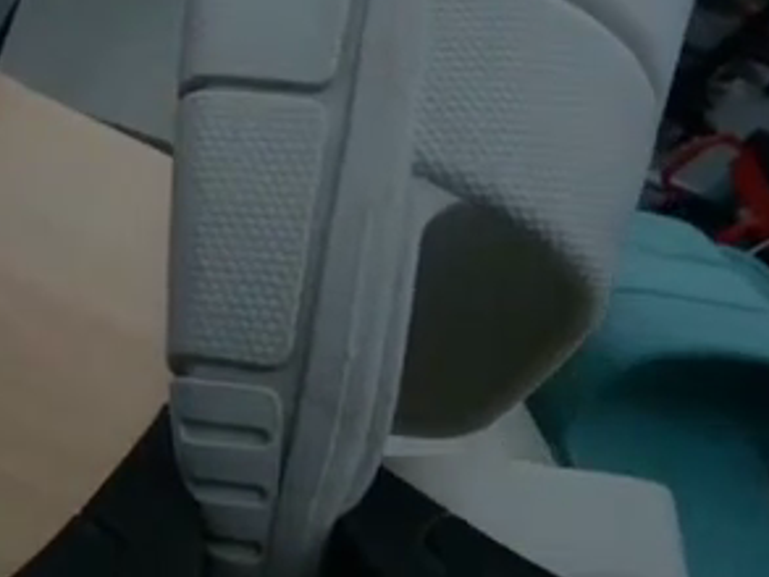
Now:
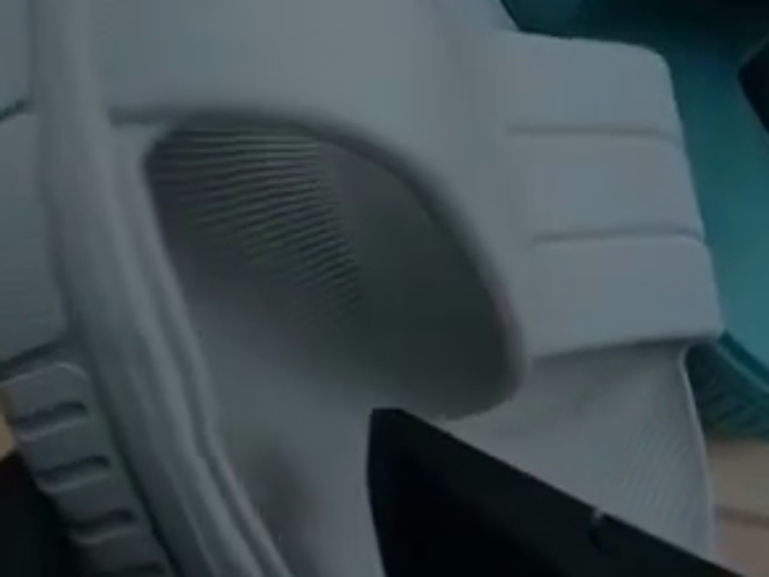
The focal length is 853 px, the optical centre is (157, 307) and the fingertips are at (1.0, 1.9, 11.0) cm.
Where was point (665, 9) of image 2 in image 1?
[693, 396]
